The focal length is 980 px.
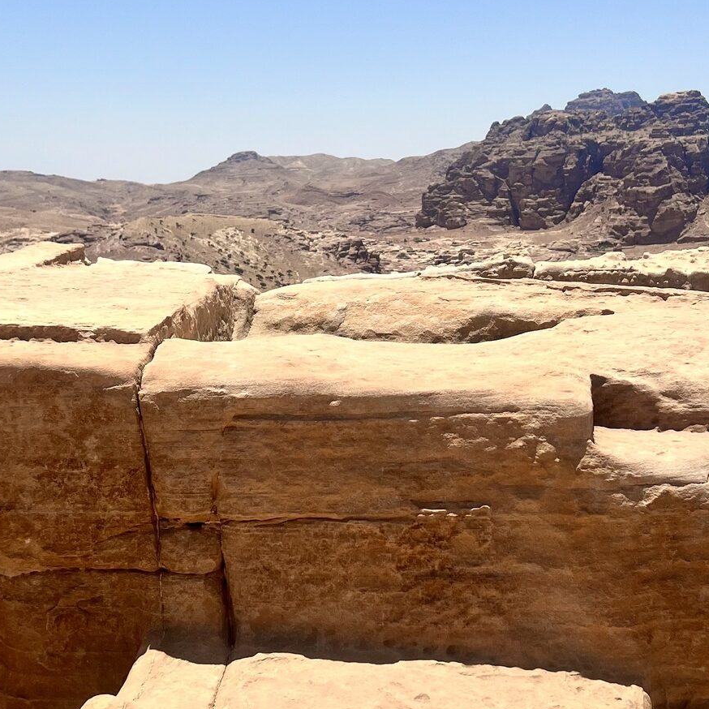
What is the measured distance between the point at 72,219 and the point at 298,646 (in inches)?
2050

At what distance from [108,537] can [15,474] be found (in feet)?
1.22

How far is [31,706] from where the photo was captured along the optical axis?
3.56m

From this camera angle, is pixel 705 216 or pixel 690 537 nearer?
pixel 690 537

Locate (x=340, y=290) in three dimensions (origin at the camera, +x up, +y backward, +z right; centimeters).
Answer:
(30, -458, -7)

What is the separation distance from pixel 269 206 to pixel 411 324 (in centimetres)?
5593

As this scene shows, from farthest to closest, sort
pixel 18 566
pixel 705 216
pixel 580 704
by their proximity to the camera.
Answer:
pixel 705 216 > pixel 18 566 > pixel 580 704

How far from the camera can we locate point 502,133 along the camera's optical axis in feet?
222

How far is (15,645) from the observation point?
3533 mm

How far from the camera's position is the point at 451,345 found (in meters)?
3.64

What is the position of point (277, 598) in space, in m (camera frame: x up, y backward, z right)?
(-0.80, -3.20, -0.25)

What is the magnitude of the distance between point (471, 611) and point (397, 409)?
69 cm

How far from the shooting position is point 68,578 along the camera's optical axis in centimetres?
340

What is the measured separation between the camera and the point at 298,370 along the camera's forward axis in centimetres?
319

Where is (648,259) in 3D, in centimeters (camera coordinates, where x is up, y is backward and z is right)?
(58, -611, 183)

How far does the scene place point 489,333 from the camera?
4.11m

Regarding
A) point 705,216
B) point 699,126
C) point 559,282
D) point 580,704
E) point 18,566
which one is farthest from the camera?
point 699,126

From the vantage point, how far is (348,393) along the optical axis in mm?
3104

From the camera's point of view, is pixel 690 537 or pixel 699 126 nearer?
pixel 690 537

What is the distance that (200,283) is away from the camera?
14.6ft

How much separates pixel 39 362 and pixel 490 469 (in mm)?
1493

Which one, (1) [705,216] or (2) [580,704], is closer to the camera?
(2) [580,704]

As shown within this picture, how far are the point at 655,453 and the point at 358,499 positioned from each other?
94cm
